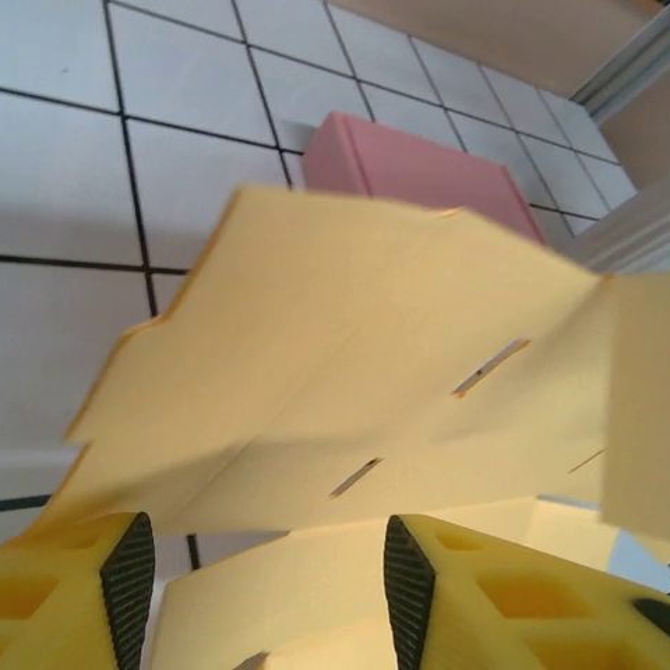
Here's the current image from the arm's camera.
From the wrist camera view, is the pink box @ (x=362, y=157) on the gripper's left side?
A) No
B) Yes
A)
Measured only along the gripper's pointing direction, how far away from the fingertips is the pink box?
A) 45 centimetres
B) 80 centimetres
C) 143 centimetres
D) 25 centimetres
D)
